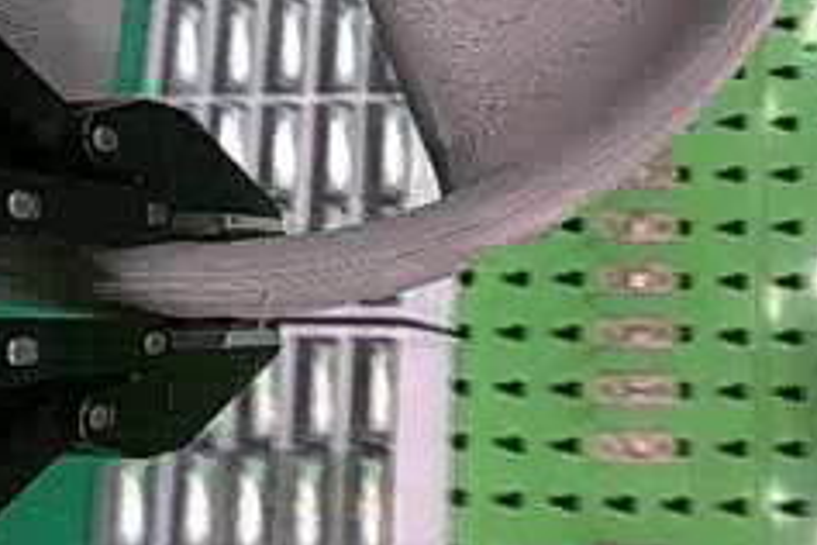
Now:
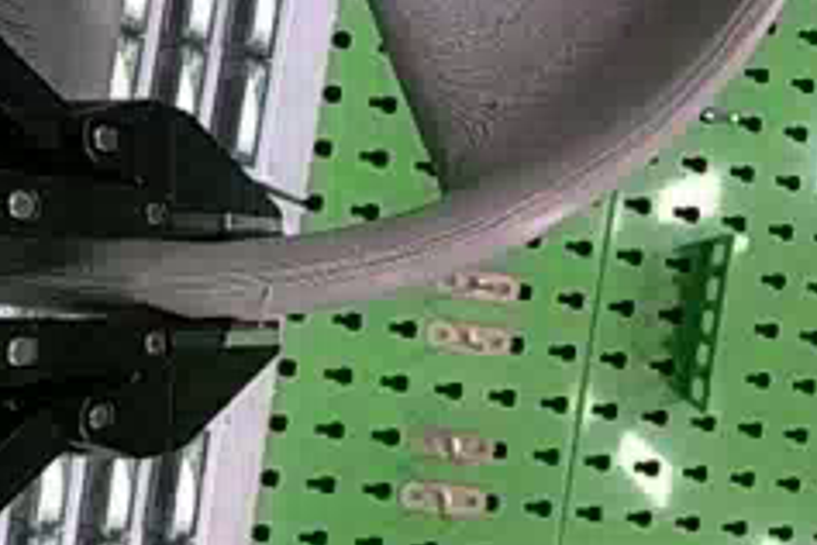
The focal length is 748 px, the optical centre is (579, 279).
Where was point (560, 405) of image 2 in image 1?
[740, 507]
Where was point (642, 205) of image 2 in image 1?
[794, 281]
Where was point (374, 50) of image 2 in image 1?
hidden
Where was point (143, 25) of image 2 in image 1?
[293, 192]
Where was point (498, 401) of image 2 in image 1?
[673, 510]
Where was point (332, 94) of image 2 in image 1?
hidden
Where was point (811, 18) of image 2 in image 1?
out of view
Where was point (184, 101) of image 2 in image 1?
hidden
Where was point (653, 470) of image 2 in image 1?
out of view
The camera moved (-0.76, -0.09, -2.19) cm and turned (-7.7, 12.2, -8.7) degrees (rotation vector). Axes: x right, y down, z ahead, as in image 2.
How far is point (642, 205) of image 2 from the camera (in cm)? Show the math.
In image 1: (794, 281)
Lens distortion: small
With the camera's turn undone = (794, 281) rotated by (7.7, -12.2, 8.7) degrees = (635, 201)
Disparity in x = 635 - 642 = -7 px, too small to triangulate
Depth ≈ 73.6 cm
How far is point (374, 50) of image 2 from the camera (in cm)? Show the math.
In image 1: hidden, so can't triangulate
Depth ≈ 67.4 cm
